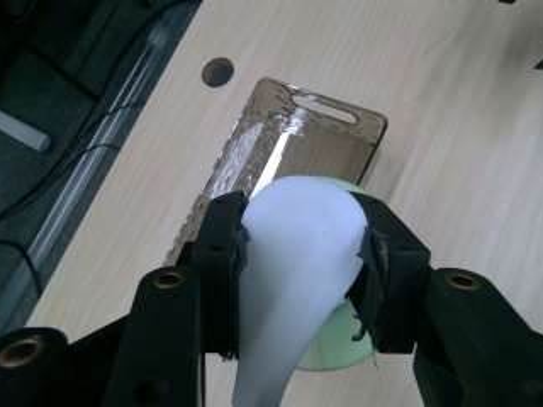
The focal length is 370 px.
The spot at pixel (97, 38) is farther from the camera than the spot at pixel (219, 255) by 1.37 m.
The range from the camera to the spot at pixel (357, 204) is 0.11 m.
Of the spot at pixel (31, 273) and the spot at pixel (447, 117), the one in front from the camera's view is the spot at pixel (447, 117).
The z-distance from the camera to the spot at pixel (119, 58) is 1.40 m.
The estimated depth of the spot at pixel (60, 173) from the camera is 1.33 m.
